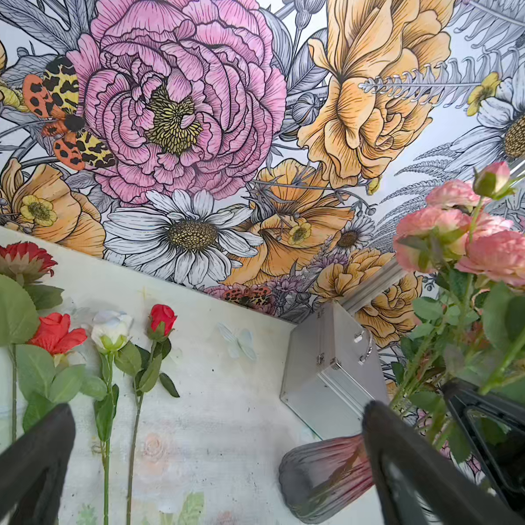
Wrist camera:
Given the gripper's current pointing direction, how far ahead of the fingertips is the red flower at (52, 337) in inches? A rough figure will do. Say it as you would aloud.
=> ten inches
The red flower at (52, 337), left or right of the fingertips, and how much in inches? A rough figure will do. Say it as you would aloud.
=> left by nine inches
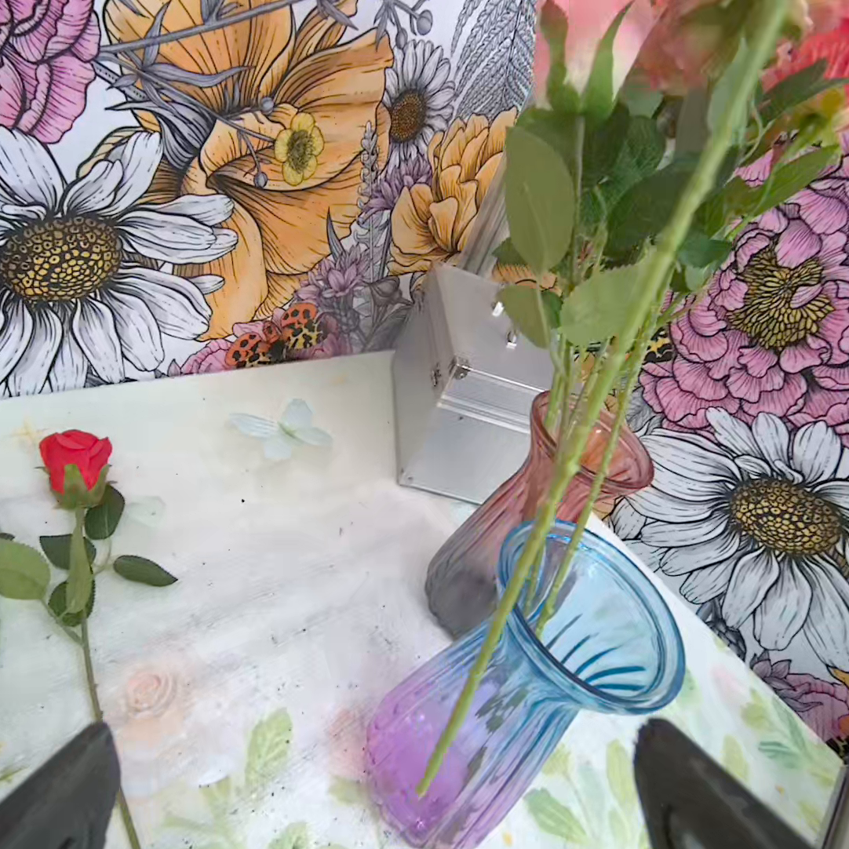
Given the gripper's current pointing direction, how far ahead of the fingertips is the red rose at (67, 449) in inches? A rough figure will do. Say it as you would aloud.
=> thirteen inches
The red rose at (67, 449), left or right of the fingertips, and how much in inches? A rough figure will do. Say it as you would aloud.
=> left by ten inches
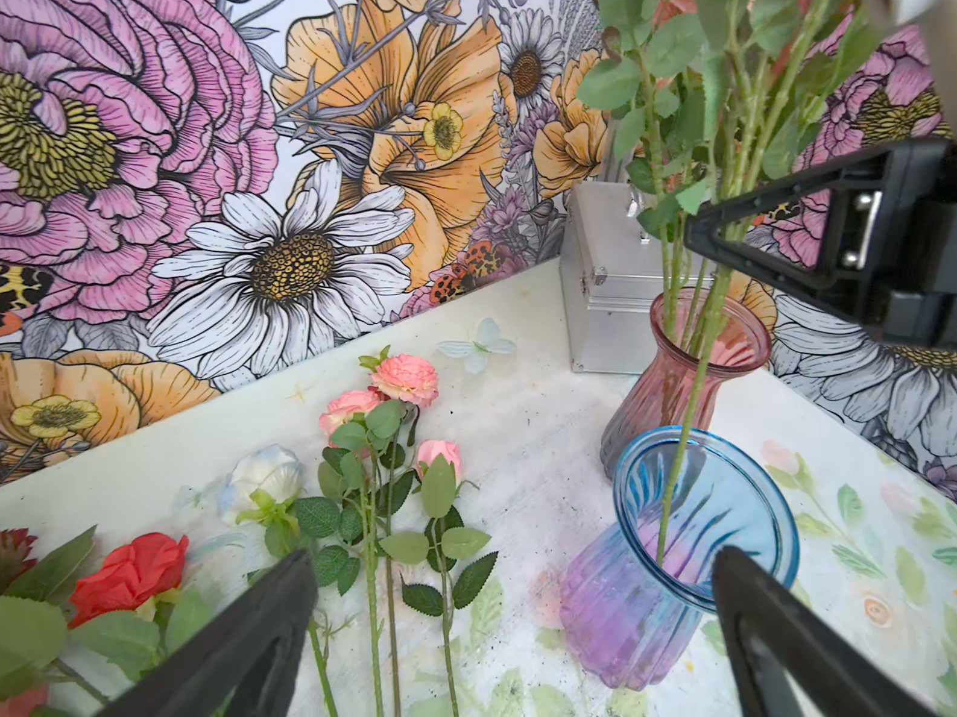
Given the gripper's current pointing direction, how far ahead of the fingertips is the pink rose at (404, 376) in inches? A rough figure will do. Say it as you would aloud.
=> thirteen inches
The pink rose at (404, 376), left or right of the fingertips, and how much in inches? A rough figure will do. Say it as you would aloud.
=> left by five inches
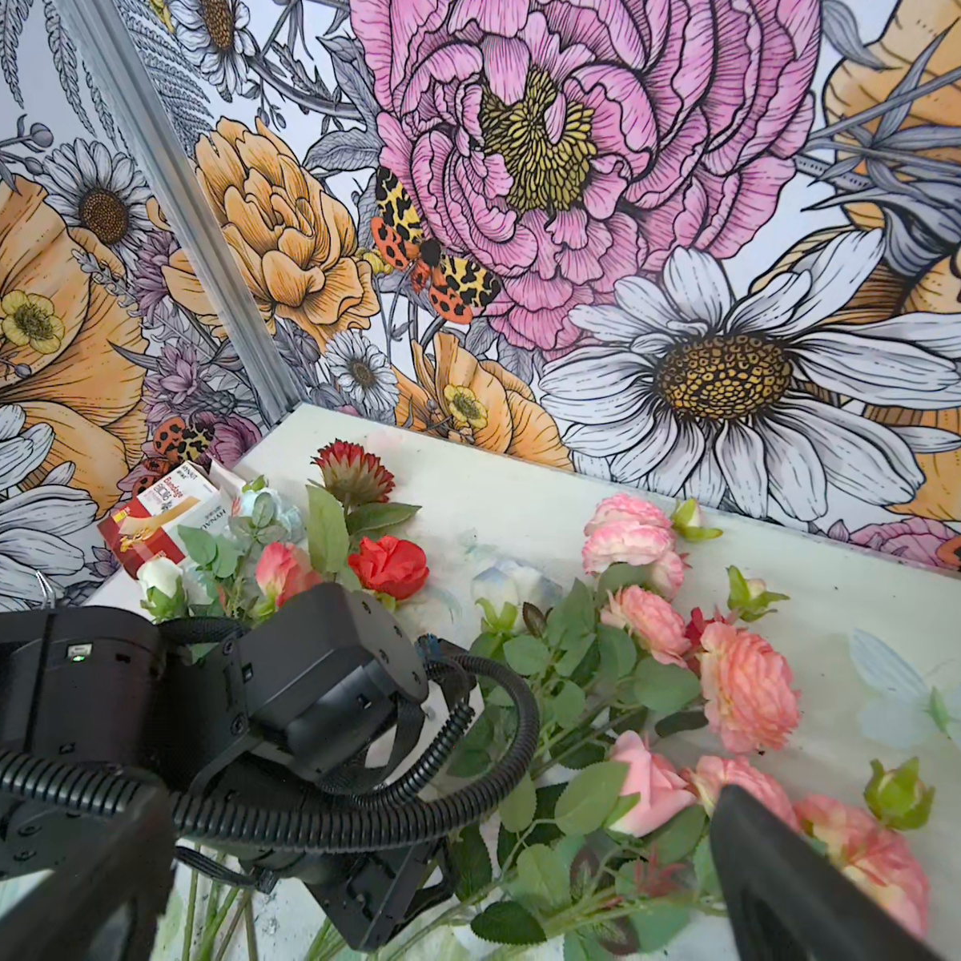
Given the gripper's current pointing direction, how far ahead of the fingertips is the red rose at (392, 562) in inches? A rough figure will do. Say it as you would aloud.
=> fourteen inches
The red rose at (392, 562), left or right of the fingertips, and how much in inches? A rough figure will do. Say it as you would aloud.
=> left by two inches
